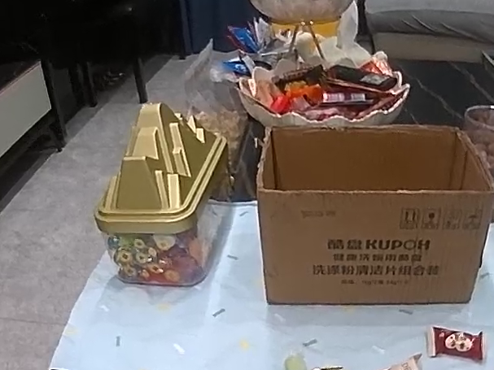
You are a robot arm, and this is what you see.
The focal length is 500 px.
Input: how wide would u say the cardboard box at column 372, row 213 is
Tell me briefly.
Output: The cardboard box at column 372, row 213 is roughly 22.9cm across.
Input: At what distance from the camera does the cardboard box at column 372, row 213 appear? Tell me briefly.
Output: From the viewpoint of this photo, the cardboard box at column 372, row 213 is 47.3cm away.
